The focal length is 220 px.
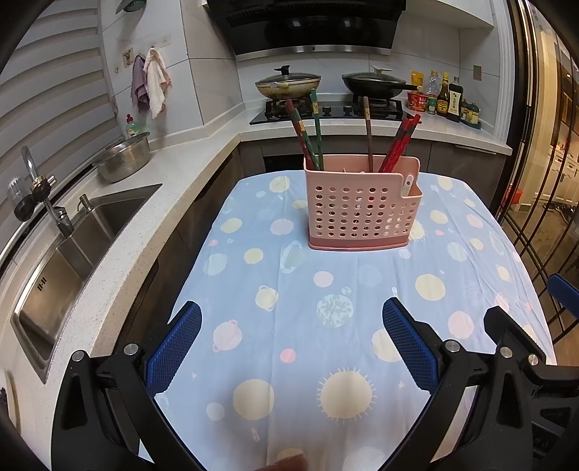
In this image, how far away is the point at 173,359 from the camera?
0.07m

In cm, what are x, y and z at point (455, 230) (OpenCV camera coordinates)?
(34.4, -0.9, 37.1)

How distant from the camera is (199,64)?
0.65m

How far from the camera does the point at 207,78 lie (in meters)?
0.74

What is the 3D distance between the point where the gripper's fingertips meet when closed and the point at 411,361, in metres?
0.08

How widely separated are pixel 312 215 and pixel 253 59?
1235 mm

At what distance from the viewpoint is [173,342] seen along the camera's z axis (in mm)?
77

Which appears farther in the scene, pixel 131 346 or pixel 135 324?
pixel 135 324

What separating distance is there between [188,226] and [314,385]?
0.45 meters

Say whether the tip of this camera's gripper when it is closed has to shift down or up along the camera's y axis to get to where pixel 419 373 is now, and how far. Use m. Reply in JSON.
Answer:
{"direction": "down", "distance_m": 0.020}

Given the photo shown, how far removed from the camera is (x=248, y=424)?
7.24 inches

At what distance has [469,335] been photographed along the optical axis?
0.716ft

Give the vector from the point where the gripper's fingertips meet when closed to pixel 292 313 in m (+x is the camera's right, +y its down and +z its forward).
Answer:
(0.003, 0.072, 0.163)

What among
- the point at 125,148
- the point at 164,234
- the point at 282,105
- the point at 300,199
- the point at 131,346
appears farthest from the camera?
the point at 282,105

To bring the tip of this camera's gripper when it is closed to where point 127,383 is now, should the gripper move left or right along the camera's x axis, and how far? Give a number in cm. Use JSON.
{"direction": "left", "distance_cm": 5.2}

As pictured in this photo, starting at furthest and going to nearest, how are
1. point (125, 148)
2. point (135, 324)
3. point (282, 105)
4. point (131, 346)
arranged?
point (282, 105) > point (125, 148) > point (135, 324) > point (131, 346)

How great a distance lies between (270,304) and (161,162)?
0.68m

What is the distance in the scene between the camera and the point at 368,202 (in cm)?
30.3

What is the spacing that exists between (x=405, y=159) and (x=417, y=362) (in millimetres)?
329

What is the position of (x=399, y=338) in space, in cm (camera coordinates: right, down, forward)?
(5.1, 4.8, 8.7)

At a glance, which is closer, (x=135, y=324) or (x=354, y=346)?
(x=354, y=346)

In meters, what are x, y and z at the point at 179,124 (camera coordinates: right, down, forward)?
(-0.464, -0.462, 0.769)

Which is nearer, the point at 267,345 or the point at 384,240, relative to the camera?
the point at 267,345

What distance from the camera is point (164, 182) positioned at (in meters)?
0.53

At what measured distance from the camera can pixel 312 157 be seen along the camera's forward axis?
1.055 feet

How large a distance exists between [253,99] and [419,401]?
1.51 meters

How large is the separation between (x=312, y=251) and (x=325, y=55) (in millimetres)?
1222
